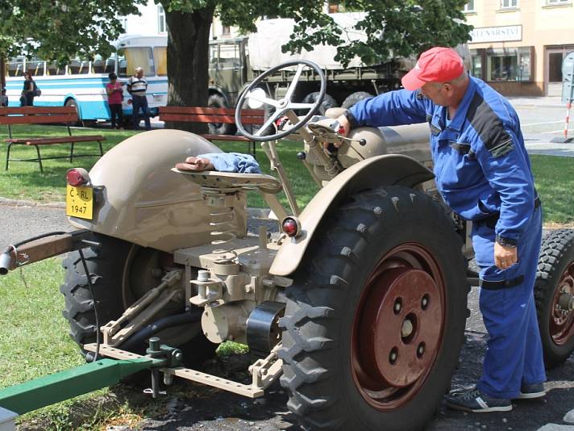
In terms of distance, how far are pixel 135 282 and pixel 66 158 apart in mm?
11007

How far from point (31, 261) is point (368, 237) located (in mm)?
1504

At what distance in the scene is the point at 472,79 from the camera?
409 centimetres

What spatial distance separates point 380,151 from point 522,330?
1.22 meters

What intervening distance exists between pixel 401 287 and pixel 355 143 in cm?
108

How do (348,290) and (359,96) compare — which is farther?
(359,96)

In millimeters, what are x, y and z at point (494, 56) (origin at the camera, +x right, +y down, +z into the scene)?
(11253, -8587, 44757)

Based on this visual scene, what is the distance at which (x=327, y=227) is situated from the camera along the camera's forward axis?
141 inches

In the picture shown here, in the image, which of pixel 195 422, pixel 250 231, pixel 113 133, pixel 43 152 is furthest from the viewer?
pixel 113 133

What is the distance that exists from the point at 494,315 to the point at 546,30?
4116cm

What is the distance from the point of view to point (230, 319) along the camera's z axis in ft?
13.2

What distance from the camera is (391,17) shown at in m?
14.2

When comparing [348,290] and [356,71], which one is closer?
[348,290]

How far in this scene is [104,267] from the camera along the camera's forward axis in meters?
4.28

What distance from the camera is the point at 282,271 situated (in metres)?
3.44

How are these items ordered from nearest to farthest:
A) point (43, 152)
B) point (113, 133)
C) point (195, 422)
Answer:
1. point (195, 422)
2. point (43, 152)
3. point (113, 133)

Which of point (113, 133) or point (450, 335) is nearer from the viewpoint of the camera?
point (450, 335)

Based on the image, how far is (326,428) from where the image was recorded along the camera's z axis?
11.3ft

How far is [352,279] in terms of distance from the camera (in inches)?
136

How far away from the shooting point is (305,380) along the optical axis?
337 centimetres

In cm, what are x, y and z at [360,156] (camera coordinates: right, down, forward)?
(40, -32, 448)

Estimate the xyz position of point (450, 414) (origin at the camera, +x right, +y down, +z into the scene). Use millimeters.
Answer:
(847, 1030, 4284)

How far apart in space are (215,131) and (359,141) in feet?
63.1
